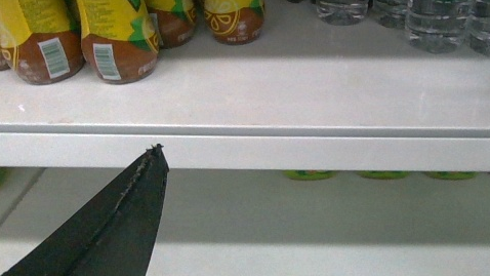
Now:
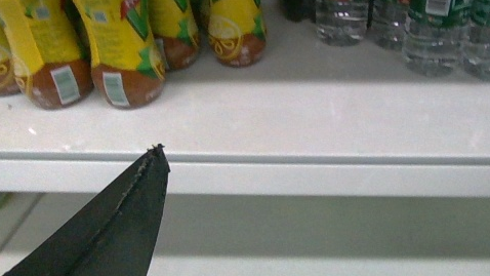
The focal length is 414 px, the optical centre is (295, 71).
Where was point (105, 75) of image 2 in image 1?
[95, 46]
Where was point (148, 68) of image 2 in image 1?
[140, 39]
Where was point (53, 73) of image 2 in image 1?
[41, 44]
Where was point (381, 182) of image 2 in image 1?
[385, 156]
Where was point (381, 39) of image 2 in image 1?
[383, 17]
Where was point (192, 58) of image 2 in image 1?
[187, 35]
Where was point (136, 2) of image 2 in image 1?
out of view
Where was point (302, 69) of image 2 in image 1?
[302, 46]
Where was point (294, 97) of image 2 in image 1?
[293, 73]
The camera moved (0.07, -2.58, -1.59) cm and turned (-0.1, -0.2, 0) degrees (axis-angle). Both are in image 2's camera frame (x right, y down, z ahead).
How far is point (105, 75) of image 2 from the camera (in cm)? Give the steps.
Same point in image 1: (95, 46)
Lens distortion: small
With the camera's turn undone = (95, 46) rotated by (0.1, 0.2, 0) degrees = (97, 45)
Parallax in y = 45 − 75 = -30 px
Pixels from centre = 45 − 71 = -26 px
Depth = (focal length × move down − pixels from centre × move ahead) / parallax = (414 × (-2.58) − (-26) × (-1.59)) / (-30) = (-1068.12 − 41.34) / (-30) = -1109.46 / (-30) = 37.0 cm
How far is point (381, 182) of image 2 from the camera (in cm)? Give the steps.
Same point in image 1: (385, 156)
Lens distortion: small
With the camera's turn undone = (385, 156) rotated by (0.1, 0.2, 0) degrees = (386, 155)
Parallax in y = 155 − 182 = -27 px
Pixels from centre = 155 − 71 = 84 px
Depth = (focal length × move down − pixels from centre × move ahead) / parallax = (414 × (-2.58) − 84 × (-1.59)) / (-27) = (-1068.12 − (-133.56)) / (-27) = -934.56 / (-27) = 34.6 cm
